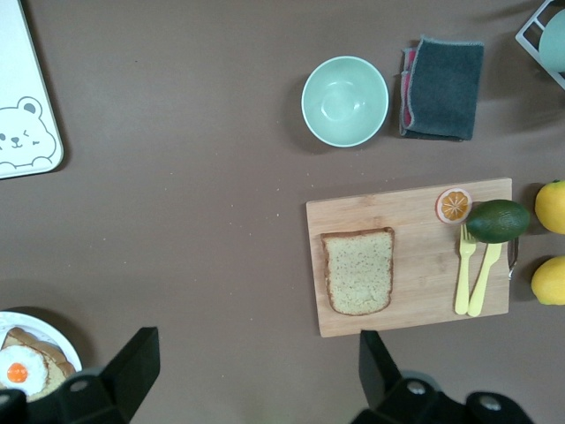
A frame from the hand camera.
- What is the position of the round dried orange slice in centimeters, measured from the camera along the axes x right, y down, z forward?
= (26.7, -1.6, 53.5)
